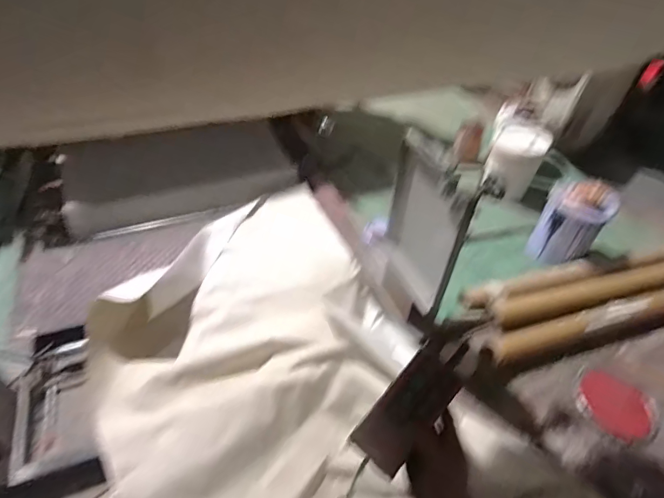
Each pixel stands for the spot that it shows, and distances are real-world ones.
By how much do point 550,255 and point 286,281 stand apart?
135.1 centimetres

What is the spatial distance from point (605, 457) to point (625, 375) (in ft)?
1.391

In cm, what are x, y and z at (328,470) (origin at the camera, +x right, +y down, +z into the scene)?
(-1.2, 75.7, 141.5)

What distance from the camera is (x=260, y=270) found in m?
1.990

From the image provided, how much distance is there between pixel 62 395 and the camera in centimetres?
155.8

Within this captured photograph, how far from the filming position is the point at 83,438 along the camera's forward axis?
60.59 inches

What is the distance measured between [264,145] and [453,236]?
4.823ft

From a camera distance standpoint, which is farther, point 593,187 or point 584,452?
point 593,187

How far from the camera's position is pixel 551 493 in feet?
4.061

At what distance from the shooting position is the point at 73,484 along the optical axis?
4.695 ft

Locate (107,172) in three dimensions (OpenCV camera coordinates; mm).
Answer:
(-1111, -378, 2044)

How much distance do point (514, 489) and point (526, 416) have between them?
43.5 centimetres

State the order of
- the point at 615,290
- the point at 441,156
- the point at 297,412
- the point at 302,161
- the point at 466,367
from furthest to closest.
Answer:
the point at 302,161
the point at 615,290
the point at 466,367
the point at 297,412
the point at 441,156

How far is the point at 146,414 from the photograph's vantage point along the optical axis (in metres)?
1.589

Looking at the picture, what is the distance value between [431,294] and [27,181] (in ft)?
6.800

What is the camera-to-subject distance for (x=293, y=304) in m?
1.844

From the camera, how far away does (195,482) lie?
1374 millimetres

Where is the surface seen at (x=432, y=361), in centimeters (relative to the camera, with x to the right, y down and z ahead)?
(13.3, 14.8, 54.6)

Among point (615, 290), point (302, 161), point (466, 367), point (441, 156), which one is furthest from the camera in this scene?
point (302, 161)

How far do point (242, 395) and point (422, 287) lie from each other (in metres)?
0.800

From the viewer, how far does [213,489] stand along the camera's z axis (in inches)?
54.08

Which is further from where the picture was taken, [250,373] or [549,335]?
[549,335]

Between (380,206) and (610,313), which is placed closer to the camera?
(610,313)
